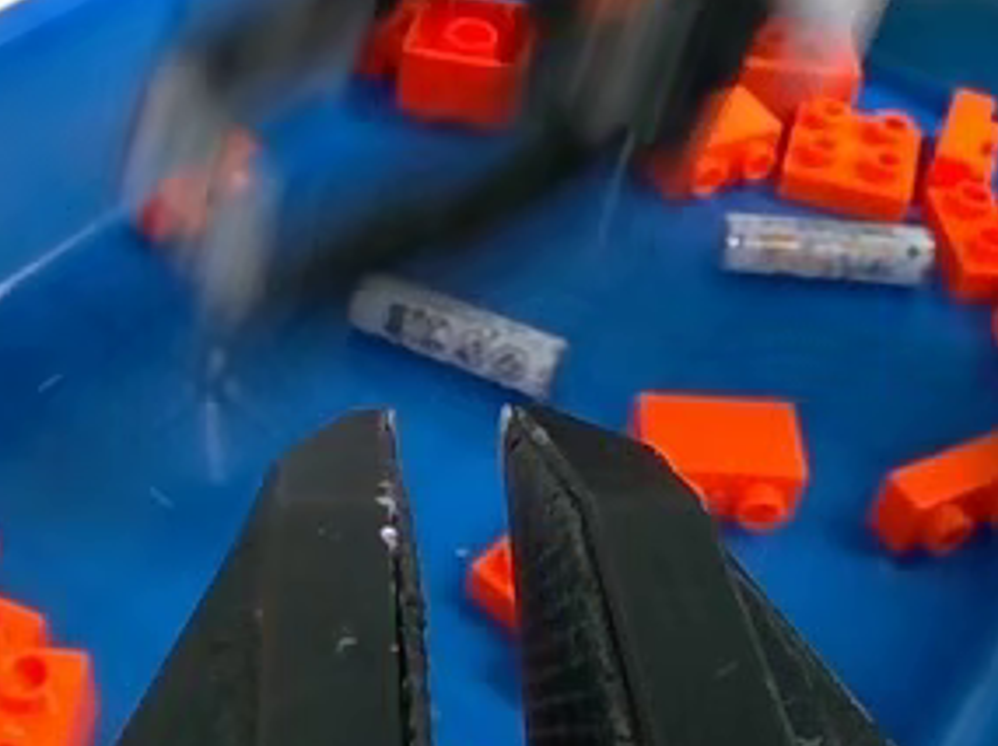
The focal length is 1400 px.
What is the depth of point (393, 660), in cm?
6.6
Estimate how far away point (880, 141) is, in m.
0.33
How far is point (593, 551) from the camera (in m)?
0.07
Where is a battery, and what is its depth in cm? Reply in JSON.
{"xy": [821, 250], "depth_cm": 30.5}
